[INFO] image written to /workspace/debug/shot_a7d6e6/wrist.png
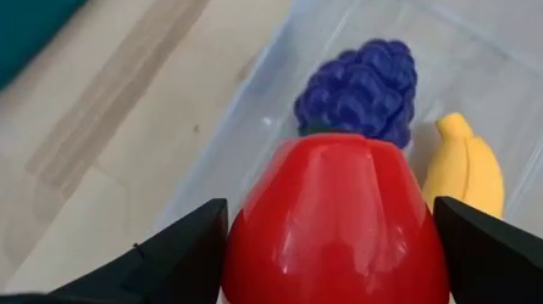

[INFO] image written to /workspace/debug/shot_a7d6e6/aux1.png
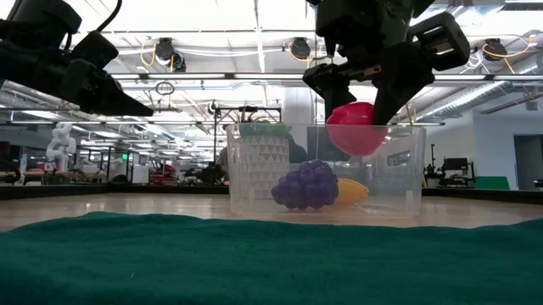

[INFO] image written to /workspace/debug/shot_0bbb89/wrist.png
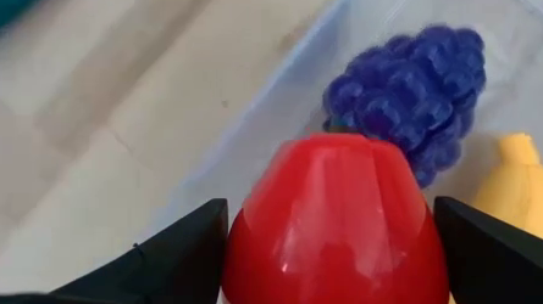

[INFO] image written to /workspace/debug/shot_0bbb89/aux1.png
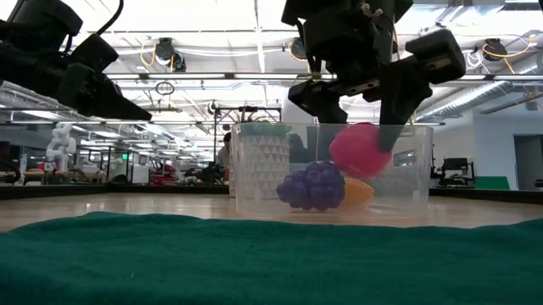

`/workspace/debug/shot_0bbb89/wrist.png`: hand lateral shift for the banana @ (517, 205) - right: 0.066 m
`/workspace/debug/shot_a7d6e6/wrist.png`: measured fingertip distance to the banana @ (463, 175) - 0.078 m
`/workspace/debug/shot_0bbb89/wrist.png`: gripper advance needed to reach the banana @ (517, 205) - 0.023 m
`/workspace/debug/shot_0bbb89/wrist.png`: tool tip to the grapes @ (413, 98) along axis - 0.023 m
